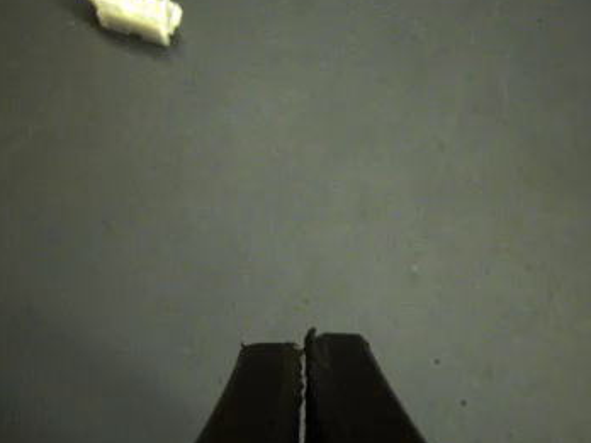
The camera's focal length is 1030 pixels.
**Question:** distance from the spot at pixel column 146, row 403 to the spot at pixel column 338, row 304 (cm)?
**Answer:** approximately 6.6 centimeters

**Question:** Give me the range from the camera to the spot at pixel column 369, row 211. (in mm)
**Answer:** approximately 321 millimeters

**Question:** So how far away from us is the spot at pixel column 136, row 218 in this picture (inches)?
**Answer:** approximately 12.4 inches

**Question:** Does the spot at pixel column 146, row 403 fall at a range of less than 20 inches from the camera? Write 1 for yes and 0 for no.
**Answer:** 1

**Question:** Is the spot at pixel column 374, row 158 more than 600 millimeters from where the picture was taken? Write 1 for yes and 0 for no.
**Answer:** 0

